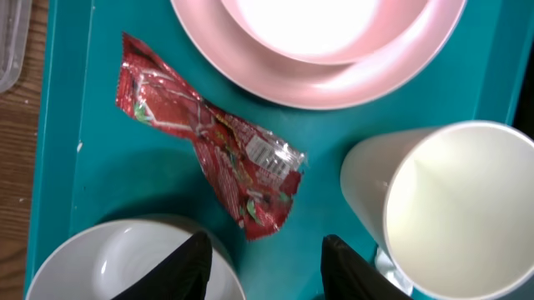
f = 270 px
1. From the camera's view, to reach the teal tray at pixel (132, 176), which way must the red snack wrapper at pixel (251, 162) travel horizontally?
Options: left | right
left
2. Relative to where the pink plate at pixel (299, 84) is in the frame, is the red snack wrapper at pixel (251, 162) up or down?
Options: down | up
down
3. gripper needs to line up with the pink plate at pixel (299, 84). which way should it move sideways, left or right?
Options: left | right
right
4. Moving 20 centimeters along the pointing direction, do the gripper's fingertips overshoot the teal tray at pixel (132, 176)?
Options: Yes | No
Yes
